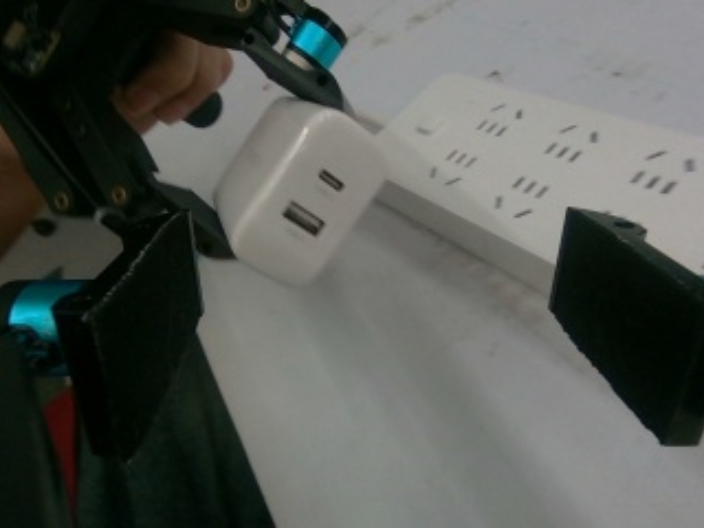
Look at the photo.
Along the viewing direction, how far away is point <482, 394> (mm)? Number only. 206
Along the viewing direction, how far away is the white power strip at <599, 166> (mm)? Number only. 217
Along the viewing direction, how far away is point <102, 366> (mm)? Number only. 70
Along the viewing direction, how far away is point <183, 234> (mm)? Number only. 102
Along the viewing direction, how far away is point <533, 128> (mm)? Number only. 245
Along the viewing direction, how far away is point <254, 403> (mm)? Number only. 245
